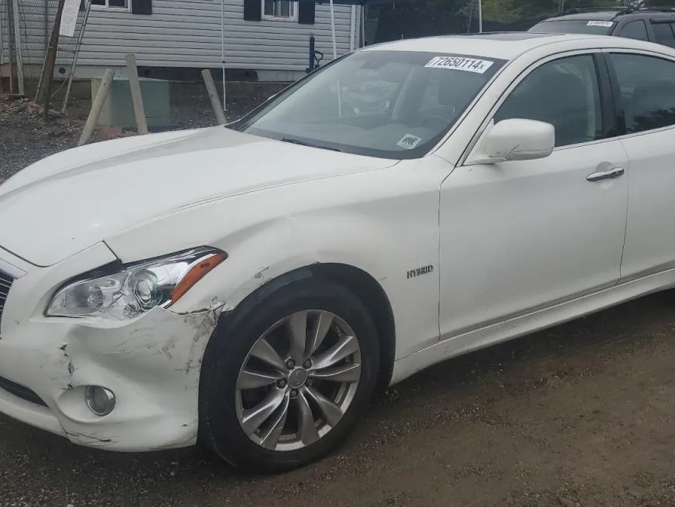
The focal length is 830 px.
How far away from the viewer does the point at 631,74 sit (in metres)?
4.31

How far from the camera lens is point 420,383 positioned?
3944mm

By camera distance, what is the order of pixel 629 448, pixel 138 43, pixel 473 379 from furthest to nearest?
1. pixel 138 43
2. pixel 473 379
3. pixel 629 448

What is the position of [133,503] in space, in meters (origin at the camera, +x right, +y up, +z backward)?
(-0.71, -0.87, -2.97)

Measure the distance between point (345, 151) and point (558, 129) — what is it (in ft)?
3.52

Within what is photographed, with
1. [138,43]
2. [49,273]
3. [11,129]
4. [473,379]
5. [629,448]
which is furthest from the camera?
[138,43]

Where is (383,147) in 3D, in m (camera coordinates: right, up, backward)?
(0.20, 0.47, -3.62)

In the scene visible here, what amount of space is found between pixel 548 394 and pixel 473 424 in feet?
1.59

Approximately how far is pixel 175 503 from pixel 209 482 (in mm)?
161

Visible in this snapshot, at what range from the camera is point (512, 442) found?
3373 mm

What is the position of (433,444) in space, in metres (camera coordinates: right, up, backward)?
(0.39, -0.77, -3.36)

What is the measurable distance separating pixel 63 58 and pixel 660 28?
467 inches

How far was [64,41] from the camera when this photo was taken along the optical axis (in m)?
17.4

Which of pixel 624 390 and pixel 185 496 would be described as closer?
pixel 185 496

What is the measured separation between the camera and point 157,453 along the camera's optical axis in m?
3.32

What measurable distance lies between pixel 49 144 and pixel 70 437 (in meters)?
9.25

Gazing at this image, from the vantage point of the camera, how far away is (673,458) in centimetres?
324

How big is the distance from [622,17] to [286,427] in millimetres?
9658

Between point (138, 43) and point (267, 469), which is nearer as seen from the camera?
point (267, 469)

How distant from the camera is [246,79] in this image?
19971 mm

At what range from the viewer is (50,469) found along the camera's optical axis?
3167mm

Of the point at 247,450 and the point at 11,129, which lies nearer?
the point at 247,450

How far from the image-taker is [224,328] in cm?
283
